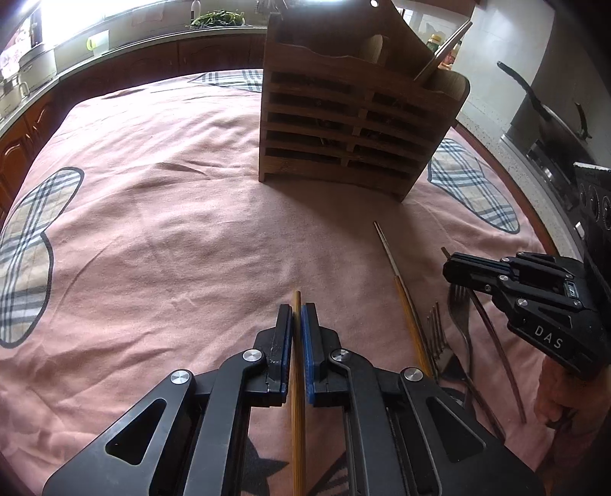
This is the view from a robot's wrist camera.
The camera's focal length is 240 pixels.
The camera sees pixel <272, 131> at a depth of 15.5 centimetres.
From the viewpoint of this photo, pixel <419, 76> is 13.9 centimetres away.
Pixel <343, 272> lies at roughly 15.5 centimetres from the camera.
